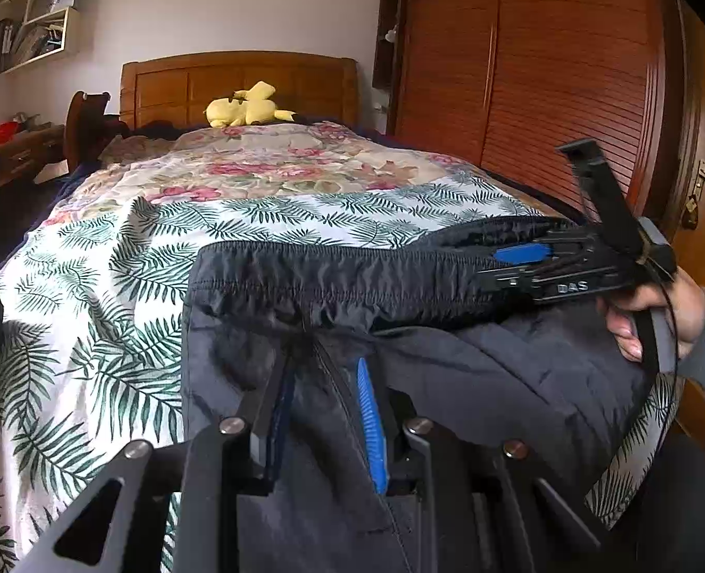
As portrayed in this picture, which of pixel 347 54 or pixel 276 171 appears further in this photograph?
pixel 347 54

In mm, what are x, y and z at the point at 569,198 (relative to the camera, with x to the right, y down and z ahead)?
(717, -282, 837)

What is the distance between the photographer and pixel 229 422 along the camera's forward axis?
7.5 cm

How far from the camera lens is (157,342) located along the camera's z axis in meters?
0.270

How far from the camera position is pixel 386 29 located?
1560 millimetres

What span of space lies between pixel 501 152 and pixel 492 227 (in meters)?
0.889

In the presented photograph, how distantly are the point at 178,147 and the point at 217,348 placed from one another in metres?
1.338

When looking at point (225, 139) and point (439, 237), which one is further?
point (225, 139)

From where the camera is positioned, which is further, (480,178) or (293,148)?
(293,148)

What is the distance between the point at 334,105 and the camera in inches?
69.05

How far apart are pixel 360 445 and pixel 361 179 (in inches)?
31.60

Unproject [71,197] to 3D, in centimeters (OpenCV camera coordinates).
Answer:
(-81.3, -26.0, 62.8)

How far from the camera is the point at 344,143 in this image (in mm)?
1393

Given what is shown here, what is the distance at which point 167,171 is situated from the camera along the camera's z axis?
0.855m

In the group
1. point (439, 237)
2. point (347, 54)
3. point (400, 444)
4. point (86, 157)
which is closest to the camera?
point (400, 444)

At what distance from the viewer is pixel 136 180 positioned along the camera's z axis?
76.6 cm

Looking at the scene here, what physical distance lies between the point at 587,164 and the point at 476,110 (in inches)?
47.25

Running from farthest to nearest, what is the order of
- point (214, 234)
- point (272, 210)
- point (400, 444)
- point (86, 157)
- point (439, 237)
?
point (86, 157) > point (272, 210) > point (214, 234) > point (439, 237) > point (400, 444)

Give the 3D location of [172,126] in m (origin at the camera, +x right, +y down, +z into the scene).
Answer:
(-0.925, -0.840, 1.313)

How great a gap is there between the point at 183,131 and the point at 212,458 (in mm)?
1689

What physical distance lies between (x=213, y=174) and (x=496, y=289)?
2.774ft

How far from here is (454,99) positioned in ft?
3.955

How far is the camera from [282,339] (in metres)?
0.246
